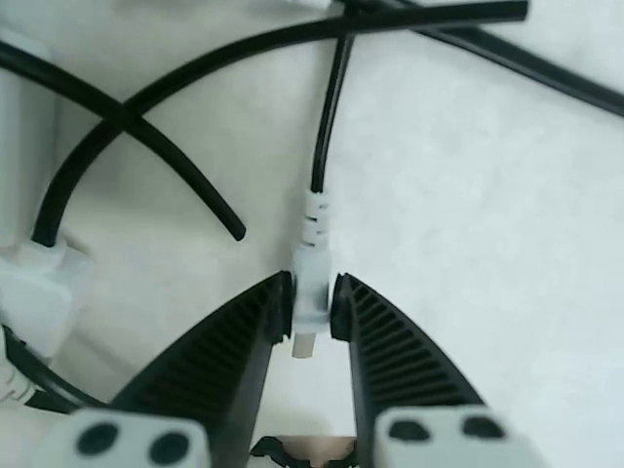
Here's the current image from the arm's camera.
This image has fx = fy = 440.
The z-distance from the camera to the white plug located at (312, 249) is 0.12 m.
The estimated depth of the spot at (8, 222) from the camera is 0.10 m.
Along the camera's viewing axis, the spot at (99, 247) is 0.13 m out.
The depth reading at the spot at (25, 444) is 0.20 m.
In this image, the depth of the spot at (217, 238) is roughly 0.13 m.
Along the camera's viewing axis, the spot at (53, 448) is 0.07 m out.
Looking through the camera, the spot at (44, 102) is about 0.10 m away.
